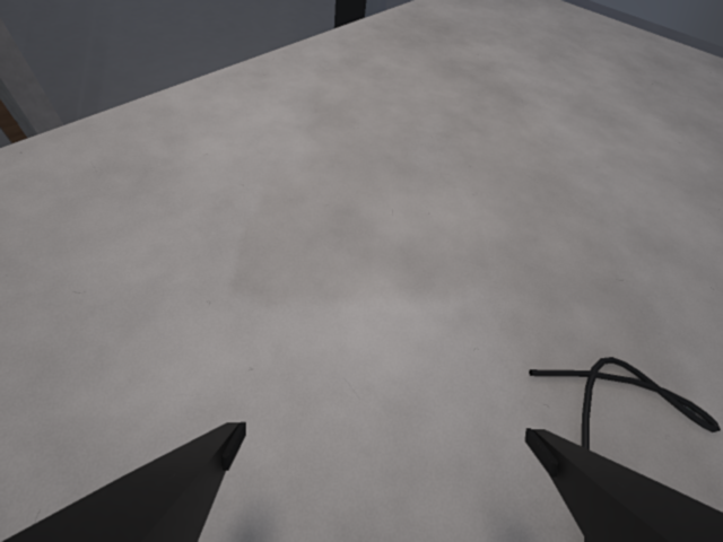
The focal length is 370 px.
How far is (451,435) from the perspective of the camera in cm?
15.0

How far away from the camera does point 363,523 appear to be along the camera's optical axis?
12.9 centimetres

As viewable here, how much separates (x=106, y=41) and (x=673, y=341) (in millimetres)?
2655

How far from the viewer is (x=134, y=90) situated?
1.72 m

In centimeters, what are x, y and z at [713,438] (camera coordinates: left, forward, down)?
(-15.6, 16.2, 7.4)

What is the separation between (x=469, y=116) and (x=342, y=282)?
0.658ft

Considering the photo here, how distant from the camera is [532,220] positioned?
23.4cm

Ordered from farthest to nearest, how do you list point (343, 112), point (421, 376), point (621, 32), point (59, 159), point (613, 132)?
point (621, 32), point (613, 132), point (343, 112), point (59, 159), point (421, 376)

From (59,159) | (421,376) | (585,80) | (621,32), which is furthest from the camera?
(621,32)

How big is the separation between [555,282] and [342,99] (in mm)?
210

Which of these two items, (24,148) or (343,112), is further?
(343,112)

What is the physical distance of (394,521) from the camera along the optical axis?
0.427ft

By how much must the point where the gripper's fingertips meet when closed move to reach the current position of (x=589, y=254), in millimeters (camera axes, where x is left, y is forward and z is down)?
(-131, 120, -54)

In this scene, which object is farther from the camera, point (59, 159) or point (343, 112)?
point (343, 112)

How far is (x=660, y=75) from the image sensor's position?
40.0 centimetres

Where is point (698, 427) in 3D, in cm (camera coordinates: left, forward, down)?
(-15.2, 16.4, 7.0)

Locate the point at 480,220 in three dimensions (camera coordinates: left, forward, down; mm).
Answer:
(-75, 228, -31)

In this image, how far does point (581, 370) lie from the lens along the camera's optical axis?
171mm

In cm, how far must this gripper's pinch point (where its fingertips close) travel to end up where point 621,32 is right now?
60.6

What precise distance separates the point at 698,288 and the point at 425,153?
0.612 ft

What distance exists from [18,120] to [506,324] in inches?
79.15

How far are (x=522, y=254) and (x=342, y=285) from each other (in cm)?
10.9

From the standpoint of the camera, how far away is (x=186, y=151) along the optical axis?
0.23 m

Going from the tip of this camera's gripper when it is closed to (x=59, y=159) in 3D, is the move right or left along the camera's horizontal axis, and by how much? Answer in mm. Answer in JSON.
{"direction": "left", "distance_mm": 187}

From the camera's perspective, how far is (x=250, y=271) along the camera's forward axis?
0.611ft
